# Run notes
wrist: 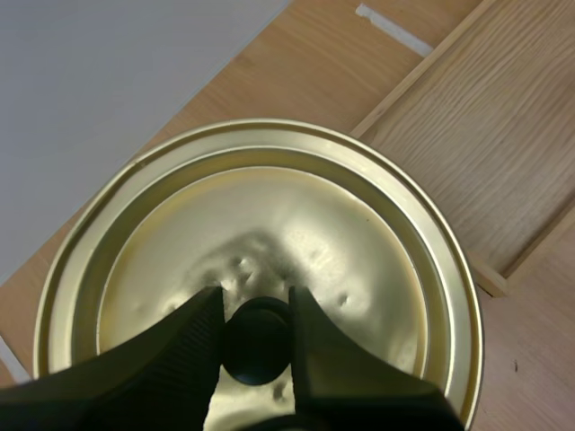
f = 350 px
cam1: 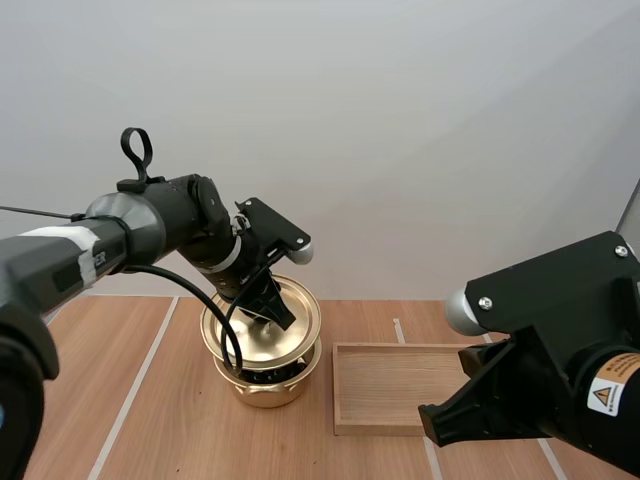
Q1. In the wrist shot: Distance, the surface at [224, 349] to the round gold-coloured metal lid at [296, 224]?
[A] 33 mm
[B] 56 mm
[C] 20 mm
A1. B

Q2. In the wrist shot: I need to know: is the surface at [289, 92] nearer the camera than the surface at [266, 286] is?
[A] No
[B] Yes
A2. A

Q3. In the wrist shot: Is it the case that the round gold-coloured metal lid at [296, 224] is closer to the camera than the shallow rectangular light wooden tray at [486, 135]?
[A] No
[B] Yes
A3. B

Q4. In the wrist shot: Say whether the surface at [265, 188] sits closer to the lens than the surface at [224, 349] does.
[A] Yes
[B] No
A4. B

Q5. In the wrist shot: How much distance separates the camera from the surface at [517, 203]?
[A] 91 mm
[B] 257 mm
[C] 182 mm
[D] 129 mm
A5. B

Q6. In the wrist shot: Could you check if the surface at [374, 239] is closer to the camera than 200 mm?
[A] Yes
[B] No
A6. A

